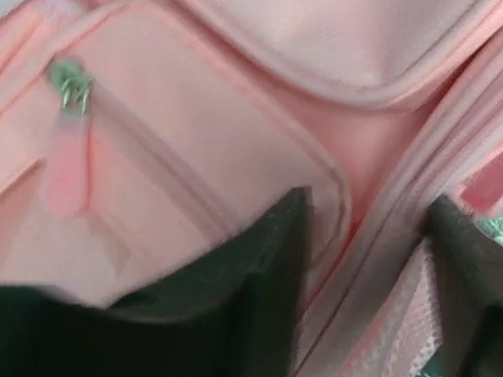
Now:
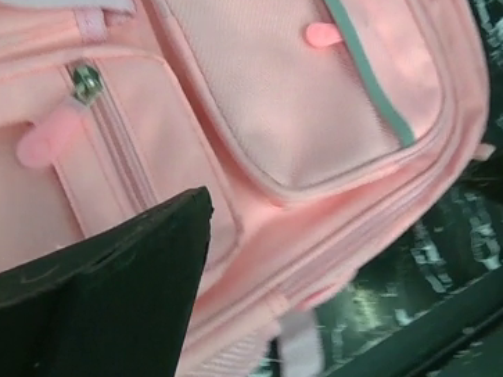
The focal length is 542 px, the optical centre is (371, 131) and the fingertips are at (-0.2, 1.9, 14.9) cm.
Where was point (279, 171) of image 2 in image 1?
[356, 68]
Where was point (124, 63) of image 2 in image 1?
[99, 33]
